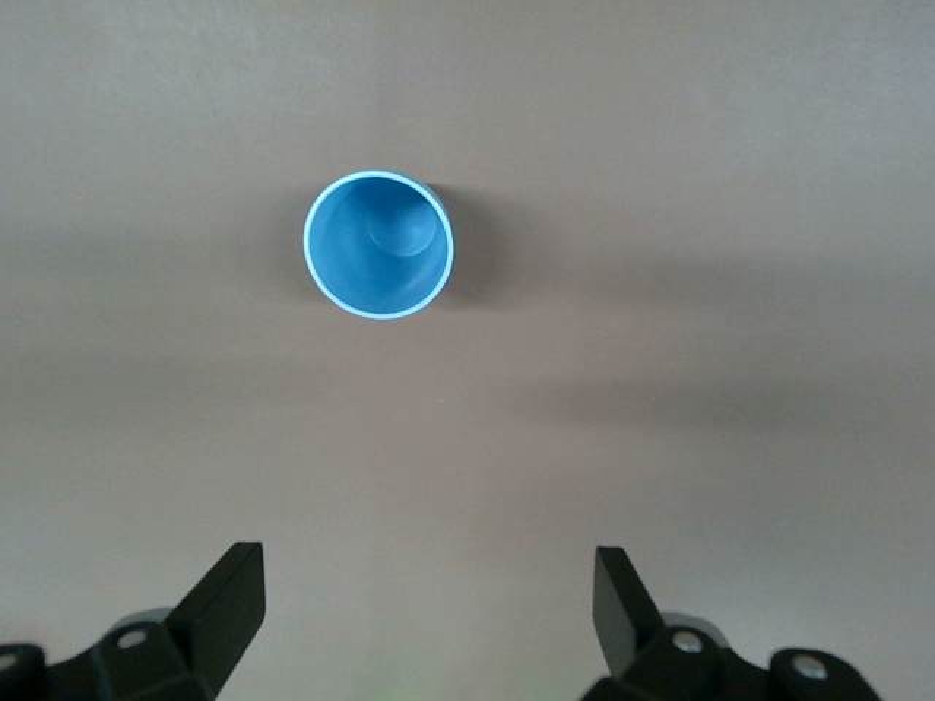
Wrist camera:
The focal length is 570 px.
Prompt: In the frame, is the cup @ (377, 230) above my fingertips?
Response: yes

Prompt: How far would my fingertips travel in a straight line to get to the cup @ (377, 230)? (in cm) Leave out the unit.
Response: 27.8

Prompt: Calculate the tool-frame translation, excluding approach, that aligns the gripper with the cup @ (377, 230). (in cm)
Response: 5.2 to the left; 11.8 up

